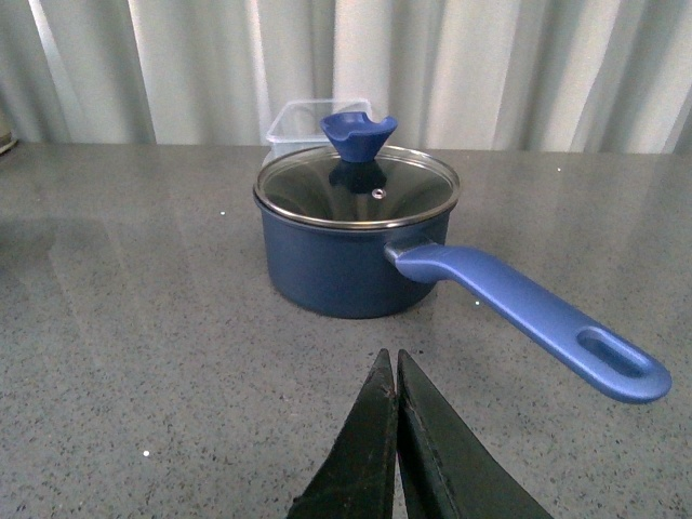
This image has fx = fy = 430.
**Depth difference? the spot at pixel x=614, y=104 vs. the spot at pixel x=308, y=376. I need it in centimetres. Use a full sentence.**
The spot at pixel x=614, y=104 is farther from the camera than the spot at pixel x=308, y=376 by 41.0 cm.

**Tell me the distance between the spot at pixel x=81, y=374 and the spot at pixel x=308, y=376. I need it in centimetres. Use a full sentence.**
The straight-line distance between the spot at pixel x=81, y=374 and the spot at pixel x=308, y=376 is 15.8 cm.

**Tell me which of the spot at pixel x=346, y=297 and the spot at pixel x=606, y=125 sits nearer to the lens. Use a full sentence.**
In the depth comparison of the spot at pixel x=346, y=297 and the spot at pixel x=606, y=125, the closer one is the spot at pixel x=346, y=297.

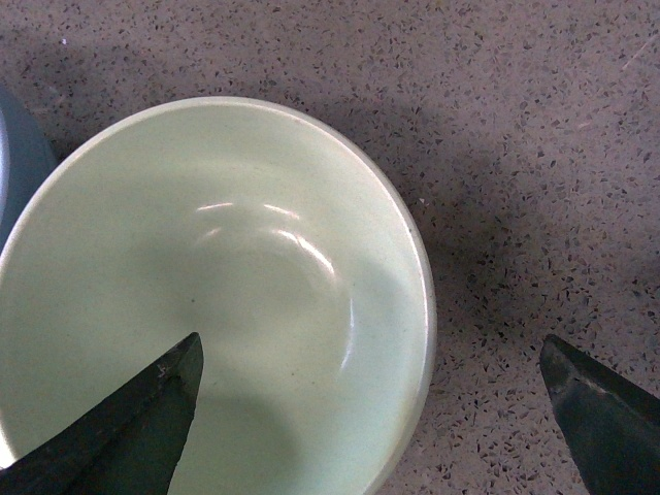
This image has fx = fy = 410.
**Depth difference? the spot at pixel x=63, y=22 vs. the spot at pixel x=417, y=136. I need it in centimetres. Use a full sentence.**
The spot at pixel x=63, y=22 is farther from the camera than the spot at pixel x=417, y=136 by 3.3 cm.

**Tell me the distance between the spot at pixel x=120, y=138 and the spot at pixel x=232, y=128. I need it in centimetres. Use a full sentence.**
The straight-line distance between the spot at pixel x=120, y=138 and the spot at pixel x=232, y=128 is 3.4 cm.

**Tell me which of the spot at pixel x=232, y=128 and the spot at pixel x=561, y=116 sits nearer to the lens. Use a full sentence.**
In the depth comparison of the spot at pixel x=232, y=128 and the spot at pixel x=561, y=116, the closer one is the spot at pixel x=232, y=128.

